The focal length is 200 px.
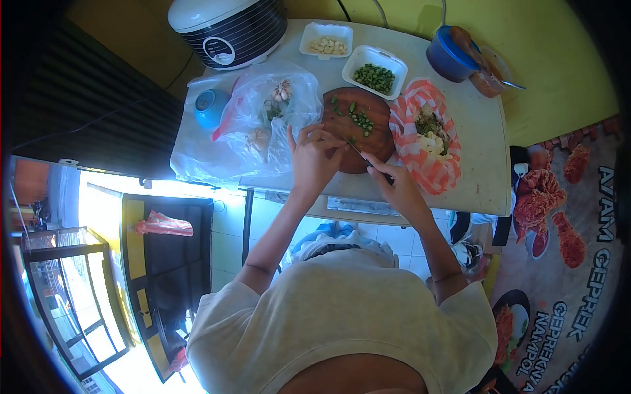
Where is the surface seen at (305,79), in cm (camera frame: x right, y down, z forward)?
(-2.9, -22.6, 35.8)

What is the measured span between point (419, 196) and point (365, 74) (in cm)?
30.0

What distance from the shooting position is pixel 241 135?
377 millimetres

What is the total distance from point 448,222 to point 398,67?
1345 millimetres

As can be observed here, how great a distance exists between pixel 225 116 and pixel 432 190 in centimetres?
46.9

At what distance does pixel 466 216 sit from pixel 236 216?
68.75 inches

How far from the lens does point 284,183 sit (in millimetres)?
416

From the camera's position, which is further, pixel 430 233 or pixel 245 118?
pixel 245 118

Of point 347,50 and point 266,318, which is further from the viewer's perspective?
point 347,50

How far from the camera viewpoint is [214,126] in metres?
0.394

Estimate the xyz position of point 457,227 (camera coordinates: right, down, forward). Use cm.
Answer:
(105.7, 26.2, 129.0)

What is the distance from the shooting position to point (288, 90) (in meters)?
0.388

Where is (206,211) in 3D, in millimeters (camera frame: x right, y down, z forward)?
(-797, 126, 1255)

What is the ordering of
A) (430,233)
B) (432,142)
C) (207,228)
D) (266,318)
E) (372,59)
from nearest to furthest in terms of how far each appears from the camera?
1. (266,318)
2. (430,233)
3. (432,142)
4. (372,59)
5. (207,228)

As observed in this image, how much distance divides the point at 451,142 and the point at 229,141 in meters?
0.484

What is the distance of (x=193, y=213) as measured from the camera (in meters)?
1.202

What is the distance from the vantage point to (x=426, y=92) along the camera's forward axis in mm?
353

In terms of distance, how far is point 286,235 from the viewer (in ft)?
1.200

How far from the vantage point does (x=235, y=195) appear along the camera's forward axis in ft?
4.378

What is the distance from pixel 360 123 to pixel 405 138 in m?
0.094

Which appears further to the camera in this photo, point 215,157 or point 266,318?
point 215,157

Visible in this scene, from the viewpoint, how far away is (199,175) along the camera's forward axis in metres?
0.390

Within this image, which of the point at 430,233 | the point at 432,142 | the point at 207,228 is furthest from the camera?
the point at 207,228
